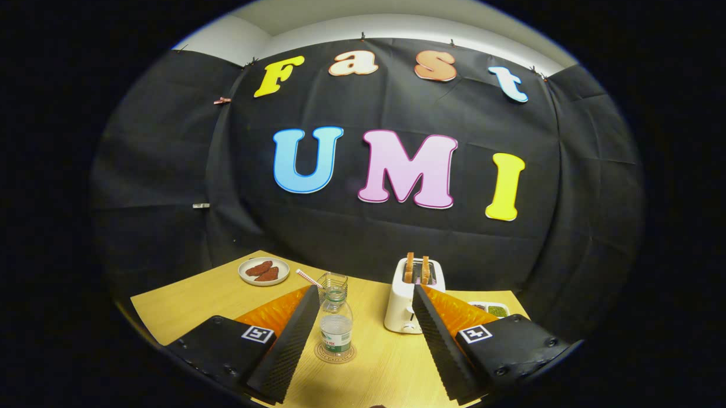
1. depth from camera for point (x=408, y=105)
65.3 cm
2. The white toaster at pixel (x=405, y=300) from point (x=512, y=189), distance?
63.4 cm
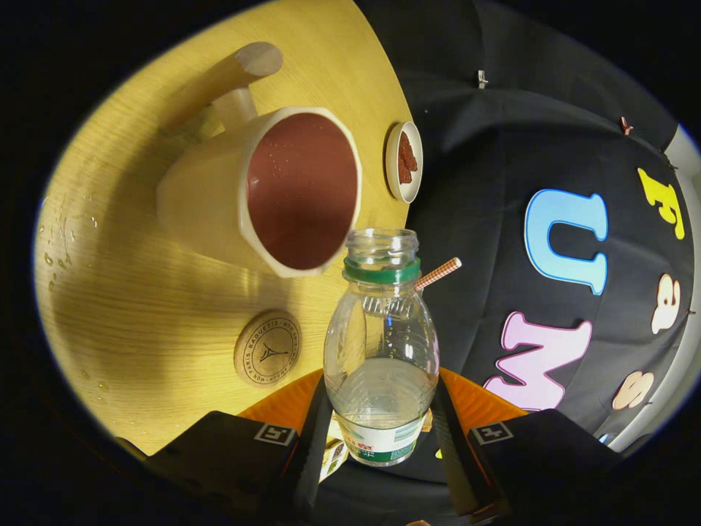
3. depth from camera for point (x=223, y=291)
18.4 cm
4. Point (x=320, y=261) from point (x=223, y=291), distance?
13.4 cm
